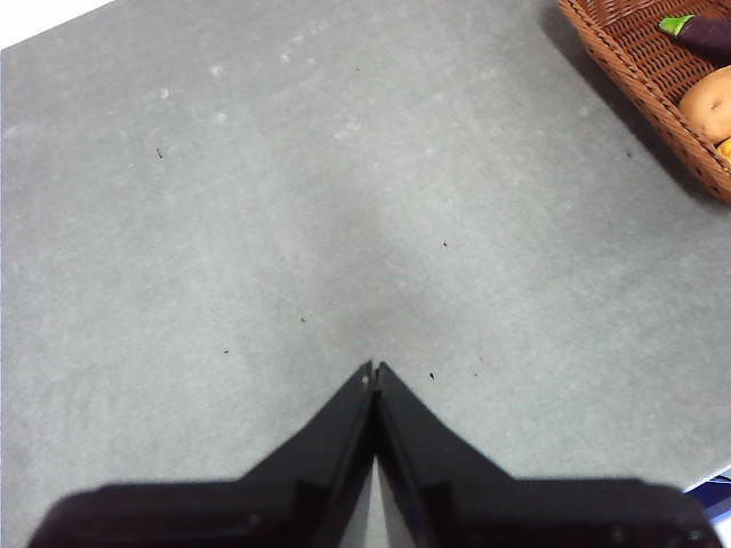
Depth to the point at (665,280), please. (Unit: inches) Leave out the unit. 16.9
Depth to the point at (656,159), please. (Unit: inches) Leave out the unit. 18.6
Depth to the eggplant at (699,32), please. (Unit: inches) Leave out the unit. 19.3
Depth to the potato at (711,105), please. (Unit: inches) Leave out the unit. 17.0
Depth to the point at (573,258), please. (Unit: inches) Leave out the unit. 17.7
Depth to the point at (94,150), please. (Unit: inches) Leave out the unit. 22.9
